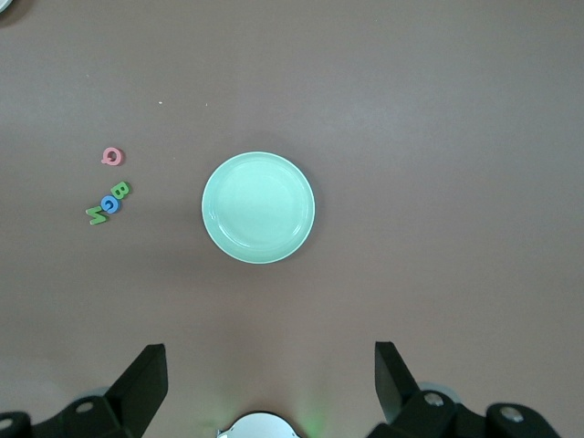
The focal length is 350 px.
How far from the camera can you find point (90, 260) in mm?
671

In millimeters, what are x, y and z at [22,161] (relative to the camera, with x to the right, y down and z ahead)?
(-498, -107, 641)

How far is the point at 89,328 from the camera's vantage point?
695 mm

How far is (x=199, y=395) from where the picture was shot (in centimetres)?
71.4

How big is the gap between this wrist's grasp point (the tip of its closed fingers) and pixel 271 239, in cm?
48.7

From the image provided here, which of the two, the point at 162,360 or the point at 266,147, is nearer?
the point at 162,360

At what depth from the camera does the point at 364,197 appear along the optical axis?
0.636m

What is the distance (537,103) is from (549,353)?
0.473m

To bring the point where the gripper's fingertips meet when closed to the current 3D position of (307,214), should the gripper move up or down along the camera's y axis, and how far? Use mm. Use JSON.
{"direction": "up", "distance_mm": 70}

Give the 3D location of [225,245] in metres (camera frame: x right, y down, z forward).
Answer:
(-0.123, 0.046, 0.639)

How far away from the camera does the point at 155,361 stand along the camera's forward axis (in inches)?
5.38

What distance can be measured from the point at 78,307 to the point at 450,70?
0.815 m

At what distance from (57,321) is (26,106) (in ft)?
1.348

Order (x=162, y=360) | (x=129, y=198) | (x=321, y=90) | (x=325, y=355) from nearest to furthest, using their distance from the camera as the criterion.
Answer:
(x=162, y=360), (x=321, y=90), (x=129, y=198), (x=325, y=355)

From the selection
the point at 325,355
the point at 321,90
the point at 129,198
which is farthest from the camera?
the point at 325,355

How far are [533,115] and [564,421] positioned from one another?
606mm

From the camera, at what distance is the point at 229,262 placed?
0.663 metres

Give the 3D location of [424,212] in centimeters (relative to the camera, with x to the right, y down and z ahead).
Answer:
(23.7, -1.5, 63.8)

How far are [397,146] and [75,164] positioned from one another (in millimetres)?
582

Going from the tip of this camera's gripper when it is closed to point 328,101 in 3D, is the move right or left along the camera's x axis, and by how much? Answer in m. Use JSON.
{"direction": "right", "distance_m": 0.070}

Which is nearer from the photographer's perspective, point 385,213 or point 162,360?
point 162,360

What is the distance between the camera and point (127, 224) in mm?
656

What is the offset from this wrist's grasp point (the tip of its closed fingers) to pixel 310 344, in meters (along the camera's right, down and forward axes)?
(0.044, 0.182, 0.524)

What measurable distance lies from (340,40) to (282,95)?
13.3cm

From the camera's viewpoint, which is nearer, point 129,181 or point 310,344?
point 129,181

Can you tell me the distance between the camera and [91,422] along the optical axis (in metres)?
0.097

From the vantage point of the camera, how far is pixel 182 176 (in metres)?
0.638
